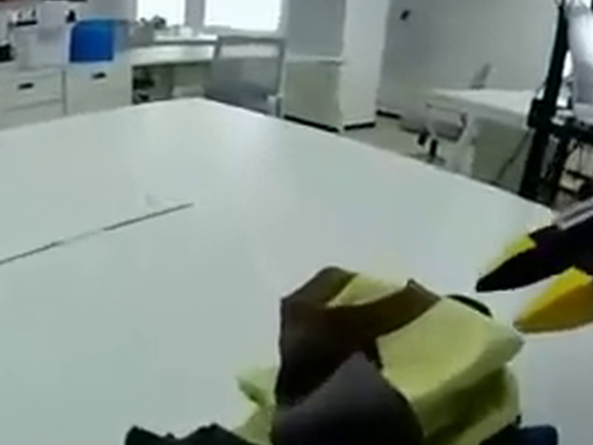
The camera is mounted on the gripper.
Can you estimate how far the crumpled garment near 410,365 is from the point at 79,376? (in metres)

0.207 metres.

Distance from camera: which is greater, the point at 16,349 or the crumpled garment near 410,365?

The point at 16,349.

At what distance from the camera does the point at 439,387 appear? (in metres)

0.183 metres.

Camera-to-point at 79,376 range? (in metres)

0.271 metres.

